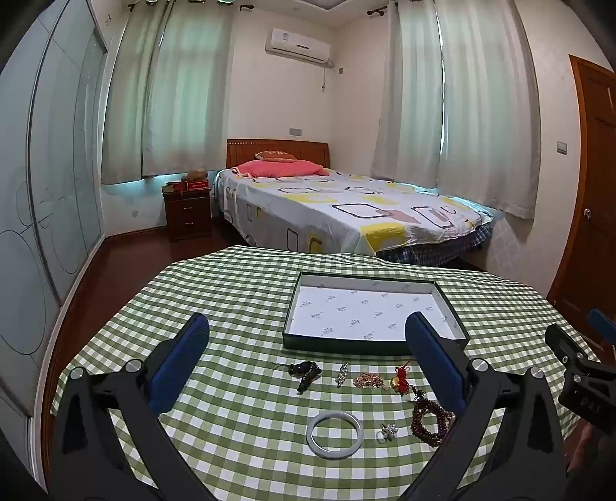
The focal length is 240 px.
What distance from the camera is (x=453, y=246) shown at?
1.17 m

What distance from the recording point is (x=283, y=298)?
1.649 feet

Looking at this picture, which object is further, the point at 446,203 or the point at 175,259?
the point at 175,259

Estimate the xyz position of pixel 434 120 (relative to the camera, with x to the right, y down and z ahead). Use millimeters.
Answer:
(1089, -1102, 1608)

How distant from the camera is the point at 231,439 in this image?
0.669 feet

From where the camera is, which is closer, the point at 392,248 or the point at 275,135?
the point at 392,248

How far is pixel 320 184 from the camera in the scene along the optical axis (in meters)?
1.78

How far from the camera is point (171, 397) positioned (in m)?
0.07

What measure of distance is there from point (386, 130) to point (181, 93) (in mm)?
2130

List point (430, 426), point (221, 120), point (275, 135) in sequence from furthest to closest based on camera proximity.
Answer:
point (275, 135) → point (221, 120) → point (430, 426)

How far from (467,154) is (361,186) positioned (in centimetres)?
94.3

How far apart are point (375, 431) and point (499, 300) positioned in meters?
0.52

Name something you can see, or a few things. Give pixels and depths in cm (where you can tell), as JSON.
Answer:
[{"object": "pale grey bangle", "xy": [335, 433]}, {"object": "shallow dark green tray", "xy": [375, 345], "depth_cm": 34.1}, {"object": "red knotted charm", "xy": [400, 379], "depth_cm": 29.6}, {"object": "small silver brooch", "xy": [341, 374], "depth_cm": 31.7}, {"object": "dark red bead bracelet", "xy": [427, 417]}, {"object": "silver ring", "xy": [387, 429]}]

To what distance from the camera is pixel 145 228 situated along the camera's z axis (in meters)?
2.13

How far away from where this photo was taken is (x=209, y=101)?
195.2cm

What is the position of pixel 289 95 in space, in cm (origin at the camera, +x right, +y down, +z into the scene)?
(-22.8, -190.2, 250.8)

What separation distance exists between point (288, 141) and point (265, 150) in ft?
1.09

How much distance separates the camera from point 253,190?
1.51m
